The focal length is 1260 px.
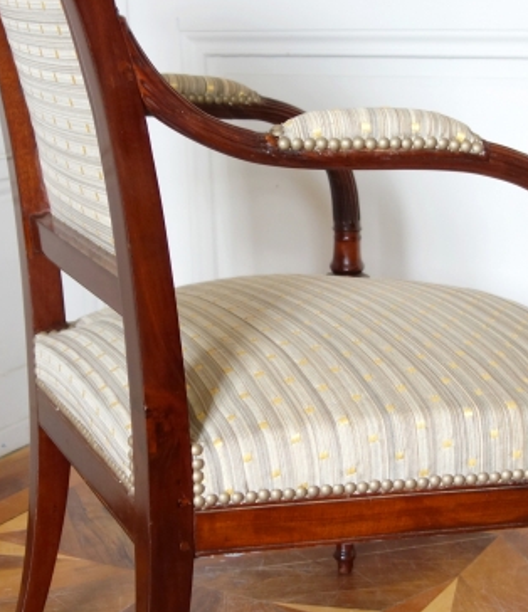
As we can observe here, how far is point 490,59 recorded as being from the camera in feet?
6.48

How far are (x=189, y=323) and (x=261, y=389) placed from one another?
183mm

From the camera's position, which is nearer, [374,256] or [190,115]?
[190,115]

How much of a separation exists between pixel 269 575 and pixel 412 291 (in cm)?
59

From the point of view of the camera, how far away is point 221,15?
218cm

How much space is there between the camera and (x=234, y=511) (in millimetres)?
1152

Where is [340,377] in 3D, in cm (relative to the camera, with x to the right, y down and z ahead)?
(7, 7, 120)

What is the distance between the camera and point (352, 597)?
1797mm

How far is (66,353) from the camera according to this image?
1.38 metres

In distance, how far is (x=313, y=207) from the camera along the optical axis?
2198 mm

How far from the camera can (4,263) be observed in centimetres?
244

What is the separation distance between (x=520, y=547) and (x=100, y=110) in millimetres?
1179

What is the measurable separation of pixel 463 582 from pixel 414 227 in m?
0.60

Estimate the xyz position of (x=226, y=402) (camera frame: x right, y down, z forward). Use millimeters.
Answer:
(-35, 90, 1168)

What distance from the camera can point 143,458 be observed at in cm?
112

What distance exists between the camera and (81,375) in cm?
130

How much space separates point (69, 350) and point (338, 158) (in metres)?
0.42

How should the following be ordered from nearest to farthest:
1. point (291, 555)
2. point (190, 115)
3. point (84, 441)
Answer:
1. point (190, 115)
2. point (84, 441)
3. point (291, 555)

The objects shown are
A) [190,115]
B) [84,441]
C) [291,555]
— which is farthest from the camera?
[291,555]

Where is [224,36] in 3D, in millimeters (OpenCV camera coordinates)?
(-68, -465, 2185)

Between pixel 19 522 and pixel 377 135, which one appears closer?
pixel 377 135

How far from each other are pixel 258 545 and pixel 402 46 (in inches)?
43.3

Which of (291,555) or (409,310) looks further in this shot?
(291,555)
